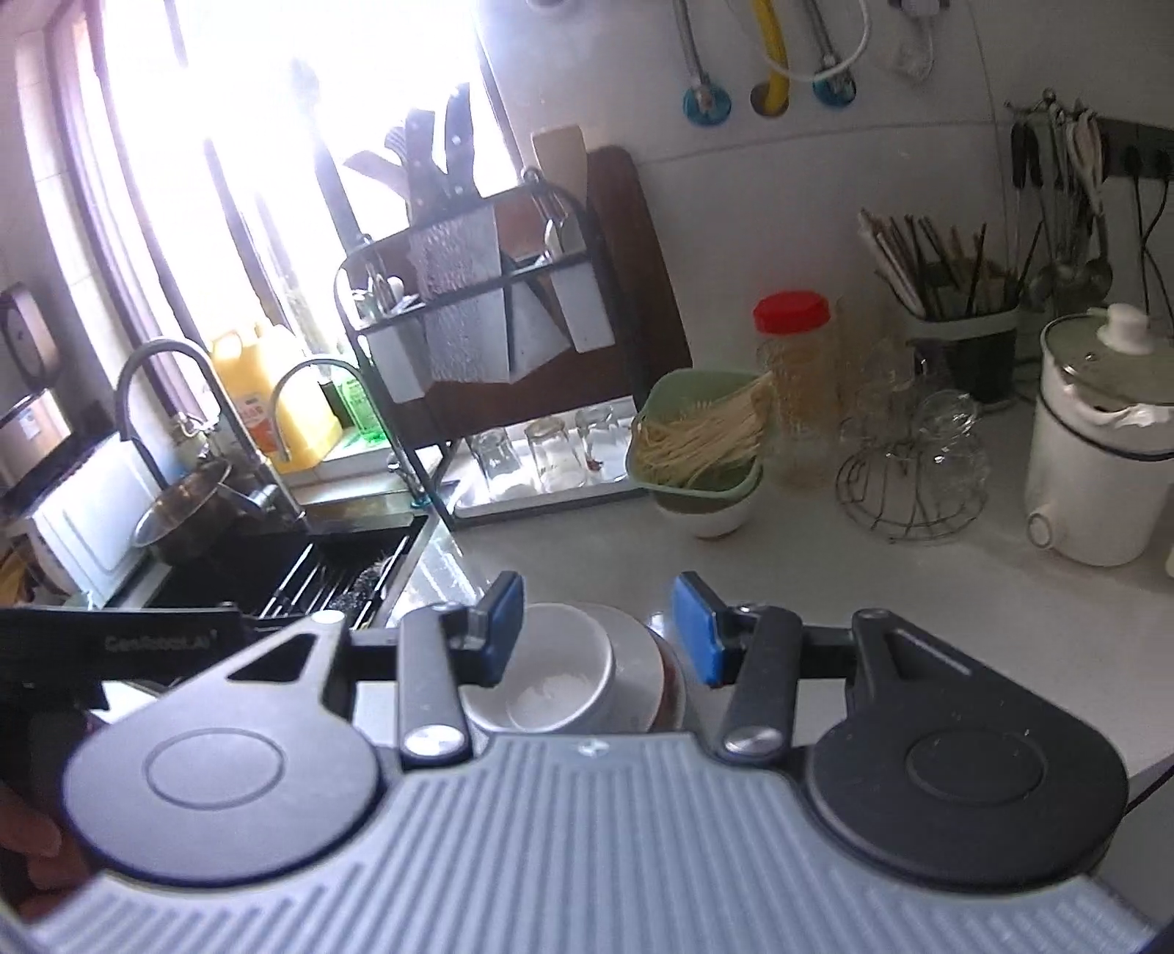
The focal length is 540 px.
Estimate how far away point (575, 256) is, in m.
0.503
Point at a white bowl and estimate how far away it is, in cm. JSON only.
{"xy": [703, 518], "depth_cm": 50.2}
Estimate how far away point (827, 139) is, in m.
0.529
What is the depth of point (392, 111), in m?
0.652
